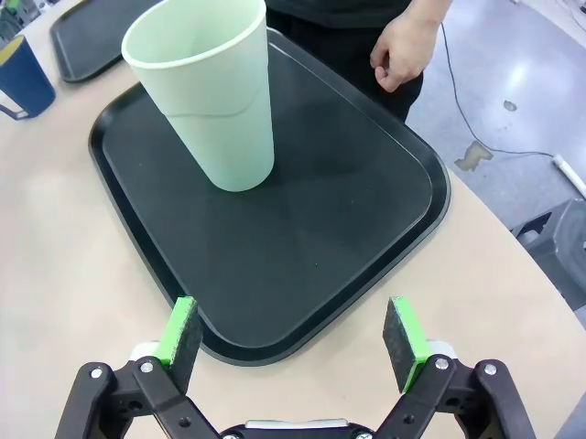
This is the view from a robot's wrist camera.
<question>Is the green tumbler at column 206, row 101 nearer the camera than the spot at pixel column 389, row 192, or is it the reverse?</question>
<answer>green tumbler at column 206, row 101</answer>
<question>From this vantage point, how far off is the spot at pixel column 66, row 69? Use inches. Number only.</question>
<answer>15.6</answer>
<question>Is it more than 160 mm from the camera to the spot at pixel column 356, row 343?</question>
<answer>Yes.</answer>
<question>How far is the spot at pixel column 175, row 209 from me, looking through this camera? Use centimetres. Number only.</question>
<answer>29.7</answer>
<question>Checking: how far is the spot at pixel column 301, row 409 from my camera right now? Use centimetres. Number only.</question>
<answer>23.3</answer>
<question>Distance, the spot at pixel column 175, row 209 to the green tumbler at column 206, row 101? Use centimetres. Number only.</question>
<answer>14.5</answer>
